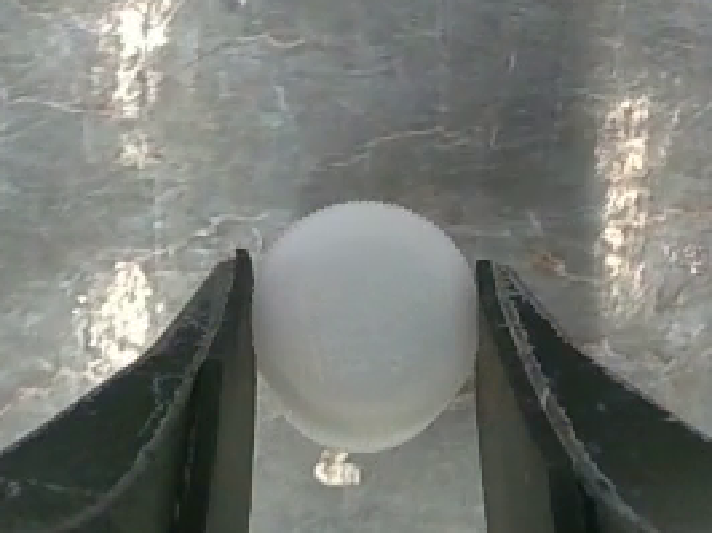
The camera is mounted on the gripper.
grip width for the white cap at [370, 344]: 3.3 cm
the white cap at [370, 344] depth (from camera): 14.4 cm
